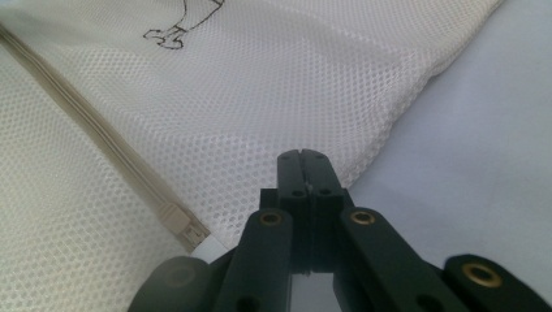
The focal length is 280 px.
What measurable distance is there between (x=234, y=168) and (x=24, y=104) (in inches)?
5.45

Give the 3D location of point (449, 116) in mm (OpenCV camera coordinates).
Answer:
(103, -23, 167)

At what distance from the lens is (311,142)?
0.154 metres

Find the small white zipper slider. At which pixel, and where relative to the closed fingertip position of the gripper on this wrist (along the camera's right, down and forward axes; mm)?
[184, 228], offset (-44, 21, -5)

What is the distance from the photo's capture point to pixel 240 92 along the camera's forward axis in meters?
0.191

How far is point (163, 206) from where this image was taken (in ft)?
0.380

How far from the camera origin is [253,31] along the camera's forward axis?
0.752ft

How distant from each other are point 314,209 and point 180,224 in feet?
0.194

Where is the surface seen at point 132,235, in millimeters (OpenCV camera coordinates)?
(-55, 31, 108)

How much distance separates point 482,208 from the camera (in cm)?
13.4

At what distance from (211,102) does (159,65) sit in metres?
0.062

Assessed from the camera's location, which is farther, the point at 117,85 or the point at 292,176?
the point at 117,85

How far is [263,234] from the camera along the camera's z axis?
6.4 centimetres

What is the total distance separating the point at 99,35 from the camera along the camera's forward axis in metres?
0.246

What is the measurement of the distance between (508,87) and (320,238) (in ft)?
0.580

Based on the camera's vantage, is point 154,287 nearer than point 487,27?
Yes

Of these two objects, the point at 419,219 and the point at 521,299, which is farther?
the point at 419,219

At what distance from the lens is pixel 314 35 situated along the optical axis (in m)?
0.211
